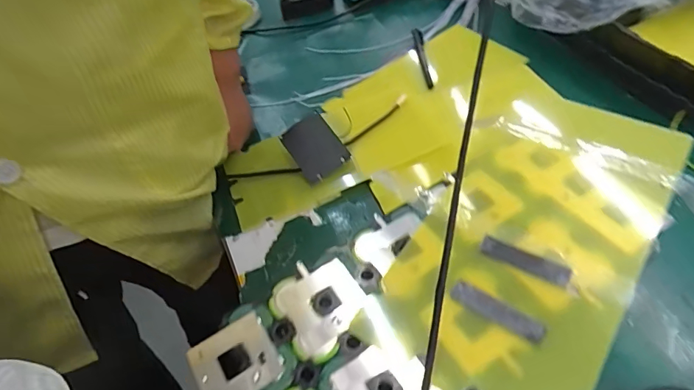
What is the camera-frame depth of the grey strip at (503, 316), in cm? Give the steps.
Opposite edges: (452, 288), (543, 338)
Physical span parallel to the image plane ≈ 6.7 cm
Span in pixels = √((543 - 452)² + (338 - 288)²) = 104 px
Focal length ≈ 450 px
Depth = focal length × physical span / span in pixels = 450 × 6.7 / 104 = 29.0 cm
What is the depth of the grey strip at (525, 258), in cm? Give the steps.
Opposite edges: (481, 243), (570, 279)
Physical span parallel to the image plane ≈ 6.5 cm
Span in pixels = √((570 - 481)² + (279 - 243)²) = 96 px
Depth = focal length × physical span / span in pixels = 450 × 6.5 / 96 = 30.5 cm
